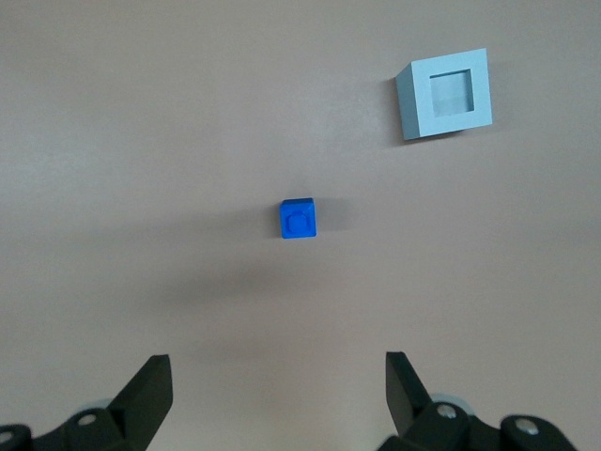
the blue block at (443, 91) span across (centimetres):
11.1
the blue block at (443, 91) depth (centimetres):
44.9
